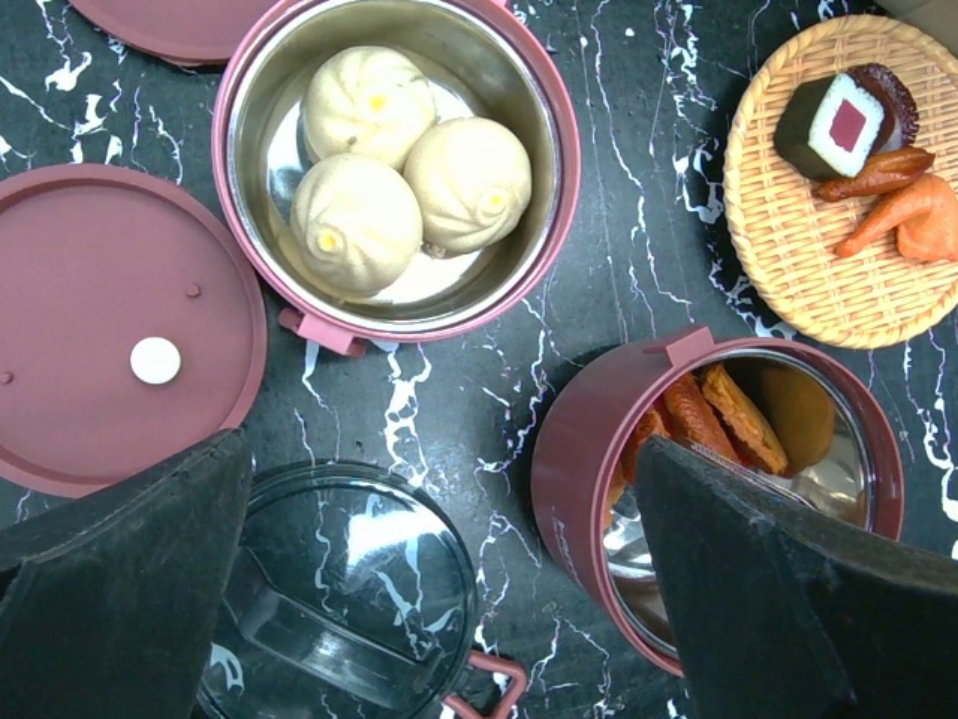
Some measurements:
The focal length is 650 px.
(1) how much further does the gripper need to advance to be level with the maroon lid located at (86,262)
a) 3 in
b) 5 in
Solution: b
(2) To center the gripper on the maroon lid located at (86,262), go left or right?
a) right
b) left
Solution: b
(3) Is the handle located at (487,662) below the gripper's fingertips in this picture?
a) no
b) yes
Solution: b
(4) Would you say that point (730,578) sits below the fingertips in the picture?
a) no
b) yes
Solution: b
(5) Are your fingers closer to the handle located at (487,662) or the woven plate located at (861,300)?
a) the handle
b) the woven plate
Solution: a
